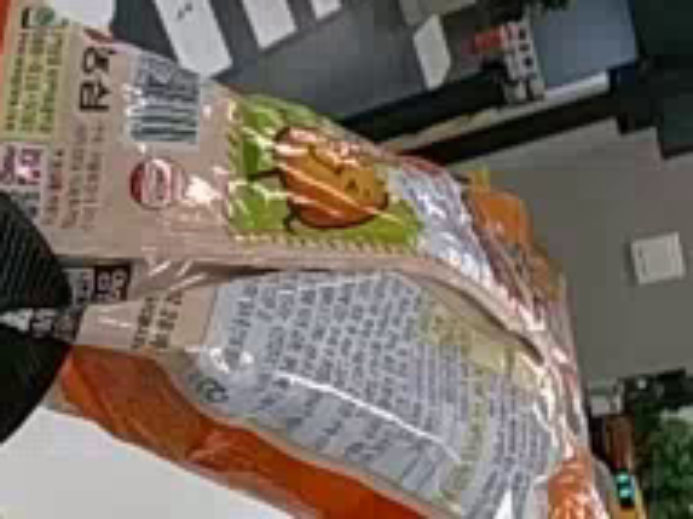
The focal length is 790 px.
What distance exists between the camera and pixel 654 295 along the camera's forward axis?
219.2 centimetres

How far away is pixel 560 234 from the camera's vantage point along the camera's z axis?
7.202ft

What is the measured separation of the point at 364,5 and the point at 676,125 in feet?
12.848

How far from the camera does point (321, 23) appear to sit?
12.939 ft

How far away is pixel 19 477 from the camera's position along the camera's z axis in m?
0.428

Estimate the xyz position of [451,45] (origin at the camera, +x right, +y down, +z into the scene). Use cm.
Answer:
(115.8, -237.3, 900.9)

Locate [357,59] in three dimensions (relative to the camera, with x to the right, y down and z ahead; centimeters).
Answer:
(5.4, -110.8, 449.0)

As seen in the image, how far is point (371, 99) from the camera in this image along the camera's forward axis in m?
4.583

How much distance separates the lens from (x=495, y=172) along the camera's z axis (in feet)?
7.232

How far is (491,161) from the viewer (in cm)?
226.4

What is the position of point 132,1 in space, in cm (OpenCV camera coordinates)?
(-59.5, -71.1, 220.3)

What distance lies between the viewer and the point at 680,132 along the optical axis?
4.518 feet

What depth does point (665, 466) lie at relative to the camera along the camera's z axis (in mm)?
9232
